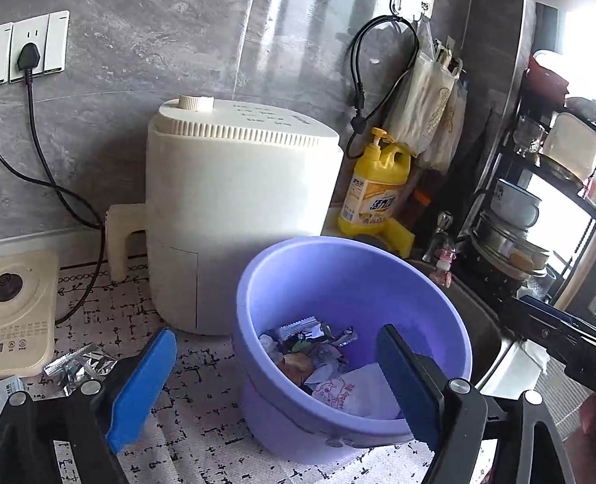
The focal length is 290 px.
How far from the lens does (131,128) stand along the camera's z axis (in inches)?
13.40

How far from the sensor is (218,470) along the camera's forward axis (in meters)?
0.203

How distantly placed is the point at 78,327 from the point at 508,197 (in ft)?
2.831

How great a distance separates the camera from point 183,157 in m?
0.213

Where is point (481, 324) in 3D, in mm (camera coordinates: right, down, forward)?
(399, 171, 512)

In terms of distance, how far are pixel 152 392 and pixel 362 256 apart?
0.786 ft

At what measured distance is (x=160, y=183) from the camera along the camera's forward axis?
23.2cm

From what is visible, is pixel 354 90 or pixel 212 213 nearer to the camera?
pixel 212 213

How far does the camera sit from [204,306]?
0.975 ft

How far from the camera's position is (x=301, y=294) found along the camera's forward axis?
0.291 m

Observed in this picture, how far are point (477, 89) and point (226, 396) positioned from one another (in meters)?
0.845

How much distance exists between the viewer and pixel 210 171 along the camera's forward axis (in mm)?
221

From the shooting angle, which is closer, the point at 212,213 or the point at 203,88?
the point at 212,213

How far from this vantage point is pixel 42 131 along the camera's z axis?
10.13 inches

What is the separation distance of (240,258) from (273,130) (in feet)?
0.409

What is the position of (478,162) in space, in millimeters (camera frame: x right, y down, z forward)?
(457, -202, 605)

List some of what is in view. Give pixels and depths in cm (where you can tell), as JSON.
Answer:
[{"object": "white air fryer", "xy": [237, 205], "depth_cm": 24.4}, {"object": "silver foil wrapper", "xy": [80, 367], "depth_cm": 21.5}, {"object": "cream induction plate", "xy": [10, 313]}, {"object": "small blue-and-white packet", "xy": [1, 397]}, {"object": "white wrapper", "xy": [352, 392], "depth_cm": 23.7}, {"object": "purple plastic tub", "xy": [439, 308], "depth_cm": 24.4}]

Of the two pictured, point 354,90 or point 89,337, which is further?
point 354,90
